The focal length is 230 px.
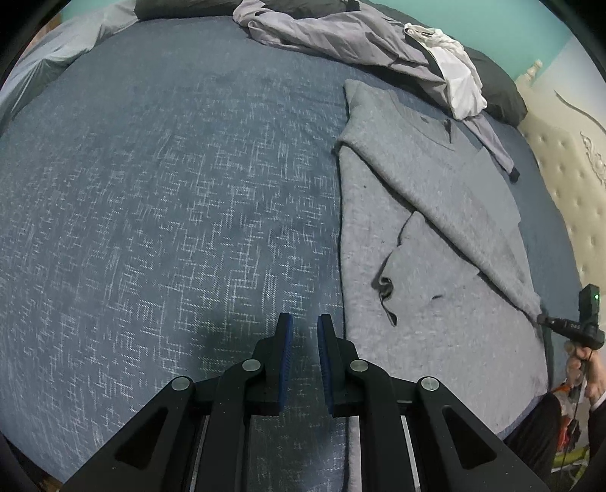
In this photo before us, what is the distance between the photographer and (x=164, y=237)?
15.7 cm

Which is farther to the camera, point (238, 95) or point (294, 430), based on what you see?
point (238, 95)

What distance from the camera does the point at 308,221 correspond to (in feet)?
0.666

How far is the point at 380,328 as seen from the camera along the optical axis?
18.4cm

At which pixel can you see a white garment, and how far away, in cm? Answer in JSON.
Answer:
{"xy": [458, 87], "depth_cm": 36.9}

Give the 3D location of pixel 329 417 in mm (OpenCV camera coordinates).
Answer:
(19, 121, 149)

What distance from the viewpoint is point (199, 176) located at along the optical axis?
184 millimetres

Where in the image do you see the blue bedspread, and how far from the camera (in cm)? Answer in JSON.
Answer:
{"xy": [170, 211], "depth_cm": 16.6}

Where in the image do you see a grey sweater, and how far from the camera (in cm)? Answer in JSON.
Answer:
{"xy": [435, 235], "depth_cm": 24.4}

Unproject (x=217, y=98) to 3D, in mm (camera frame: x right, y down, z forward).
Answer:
(-110, -201, 228)

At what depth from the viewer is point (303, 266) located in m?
0.187

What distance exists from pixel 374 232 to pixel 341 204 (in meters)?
0.042

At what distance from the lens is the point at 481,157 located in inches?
15.17

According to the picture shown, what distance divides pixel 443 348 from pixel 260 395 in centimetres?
20.9

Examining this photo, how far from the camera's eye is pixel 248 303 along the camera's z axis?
16.3 cm

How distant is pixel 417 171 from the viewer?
0.270 metres

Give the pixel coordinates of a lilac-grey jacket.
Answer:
(333, 34)

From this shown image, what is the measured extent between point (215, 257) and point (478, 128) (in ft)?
2.673

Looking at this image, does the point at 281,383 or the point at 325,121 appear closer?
the point at 281,383

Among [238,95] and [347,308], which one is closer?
[347,308]

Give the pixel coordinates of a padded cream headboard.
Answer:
(568, 181)
